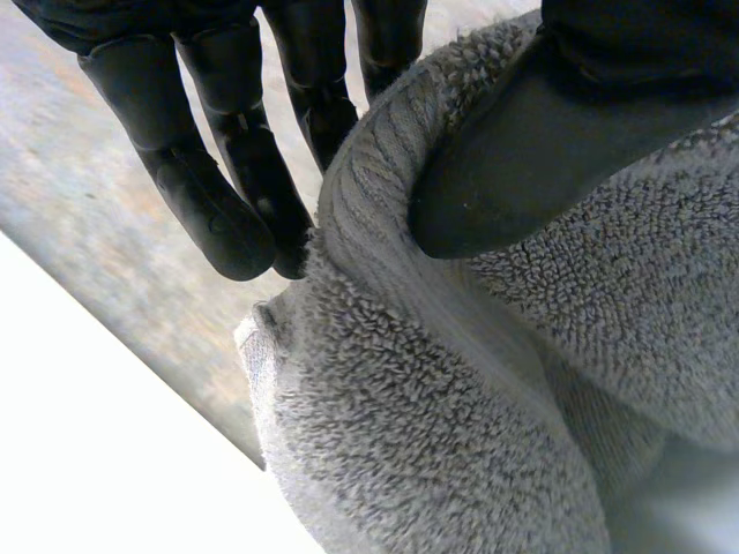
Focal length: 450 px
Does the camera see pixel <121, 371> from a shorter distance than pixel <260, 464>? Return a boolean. True
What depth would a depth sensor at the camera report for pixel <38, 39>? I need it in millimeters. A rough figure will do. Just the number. 589
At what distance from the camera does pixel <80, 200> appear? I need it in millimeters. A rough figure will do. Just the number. 631
